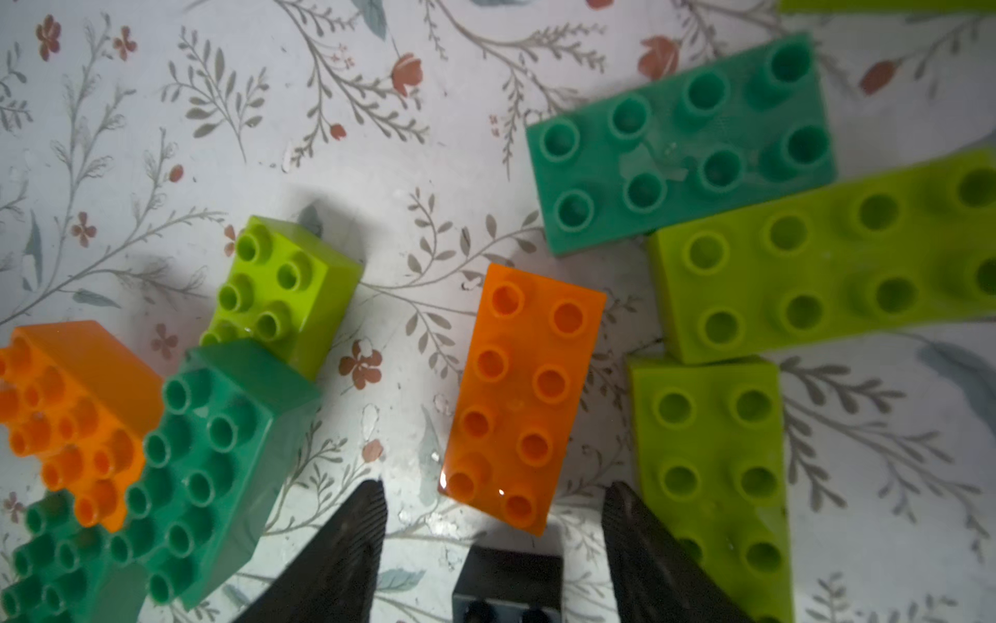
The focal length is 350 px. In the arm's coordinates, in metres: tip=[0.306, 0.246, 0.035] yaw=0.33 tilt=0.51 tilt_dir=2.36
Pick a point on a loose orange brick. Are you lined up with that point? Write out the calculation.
Loose orange brick: at (525, 399)
Where the gripper would land: (496, 503)
Offset right in the image ≈ 0.008 m
Offset up in the image ≈ 0.028 m
Image right, in the arm's axes = (cos(yaw), sin(yaw)) = (cos(0.33), sin(0.33)) = (0.946, 0.324)
Image up, in the arm's axes = (-sin(yaw), cos(yaw)) = (-0.324, 0.946)
Move = offset right · image right + offset up · image up = 0.008 · (0.946, 0.324) + 0.028 · (-0.324, 0.946) = (-0.002, 0.029) m
New position = tip + move = (0.306, 0.246) + (-0.002, 0.029) = (0.304, 0.275) m
Distance to move = √((-0.002)² + 0.029²) = 0.029 m
Lined up (within 0.02 m)? 0.029 ≥ 0.02, so no
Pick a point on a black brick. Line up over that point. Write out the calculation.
Black brick: at (510, 584)
Where the gripper would land: (496, 503)
Offset right in the image ≈ 0.003 m
Offset up in the image ≈ -0.026 m
Image right, in the arm's axes = (cos(yaw), sin(yaw)) = (cos(0.33), sin(0.33)) = (0.946, 0.324)
Image up, in the arm's axes = (-sin(yaw), cos(yaw)) = (-0.324, 0.946)
Move = offset right · image right + offset up · image up = 0.003 · (0.946, 0.324) + (-0.026) · (-0.324, 0.946) = (0.011, -0.024) m
New position = tip + move = (0.306, 0.246) + (0.011, -0.024) = (0.317, 0.222) m
Distance to move = √(0.011² + (-0.024)²) = 0.026 m
Lined up to begin with (within 0.02 m)? 0.026 ≥ 0.02, so no
